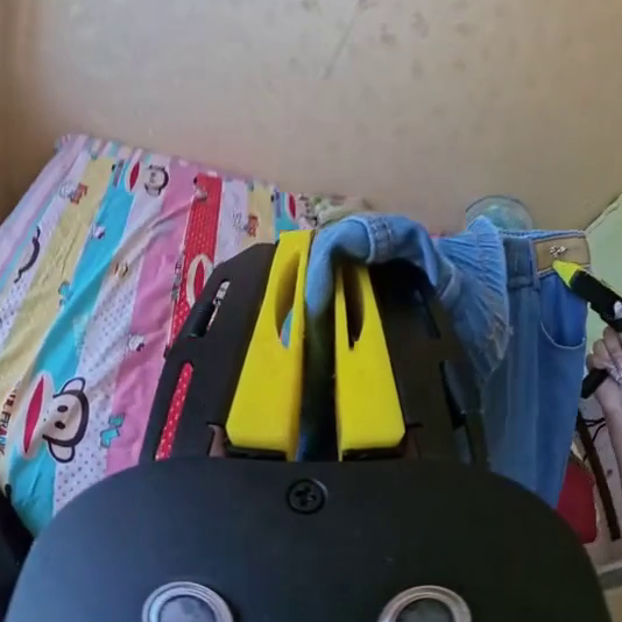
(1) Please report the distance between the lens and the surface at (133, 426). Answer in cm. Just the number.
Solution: 74.5
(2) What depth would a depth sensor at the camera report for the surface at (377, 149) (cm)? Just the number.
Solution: 127.9
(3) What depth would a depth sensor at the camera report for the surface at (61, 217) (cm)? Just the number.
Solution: 89.6
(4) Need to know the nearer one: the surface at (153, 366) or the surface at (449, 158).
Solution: surface at (153, 366)
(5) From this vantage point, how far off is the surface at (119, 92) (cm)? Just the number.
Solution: 94.9
